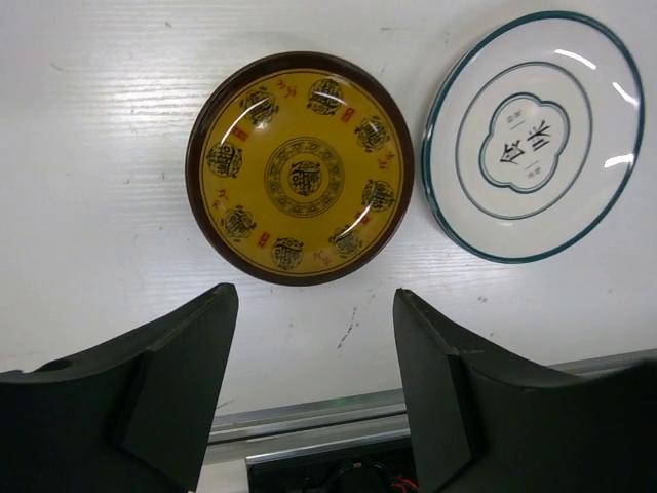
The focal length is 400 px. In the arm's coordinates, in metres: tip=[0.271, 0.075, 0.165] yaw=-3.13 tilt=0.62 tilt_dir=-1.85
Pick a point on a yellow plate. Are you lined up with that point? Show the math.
Yellow plate: pixel (300, 169)
Where the gripper would land if lowered straight down: (280, 218)
Offset right in the picture ≈ 0.013 m
Offset up in the picture ≈ 0.033 m
Picture right, in the arm's axes = (cos(yaw), sin(yaw)) = (cos(-3.13), sin(-3.13)) = (-1.000, -0.012)
Picture up, in the arm's axes = (-sin(yaw), cos(yaw)) = (0.012, -1.000)
Move = offset right × picture right + offset up × picture up = 0.013 × (-1.000, -0.012) + 0.033 × (0.012, -1.000) = (-0.013, -0.033) m
Goal = tip + move = (0.271, 0.075) + (-0.013, -0.033) = (0.258, 0.042) m
Length of the move = √((-0.013)² + (-0.033)²) = 0.035 m
Lined up (within 0.02 m)? 0.035 ≥ 0.02, so no
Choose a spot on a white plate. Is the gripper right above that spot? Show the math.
White plate: pixel (535, 127)
Where the gripper would land if lowered straight down: (280, 218)
Offset right in the picture ≈ 0.195 m
Offset up in the picture ≈ 0.063 m
Picture right, in the arm's axes = (cos(yaw), sin(yaw)) = (cos(-3.13), sin(-3.13)) = (-1.000, -0.012)
Picture up, in the arm's axes = (-sin(yaw), cos(yaw)) = (0.012, -1.000)
Move = offset right × picture right + offset up × picture up = 0.195 × (-1.000, -0.012) + 0.063 × (0.012, -1.000) = (-0.194, -0.065) m
Goal = tip + move = (0.271, 0.075) + (-0.194, -0.065) = (0.077, 0.010) m
Length of the move = √((-0.194)² + (-0.065)²) = 0.205 m
Lined up (within 0.02 m)? 0.205 ≥ 0.02, so no
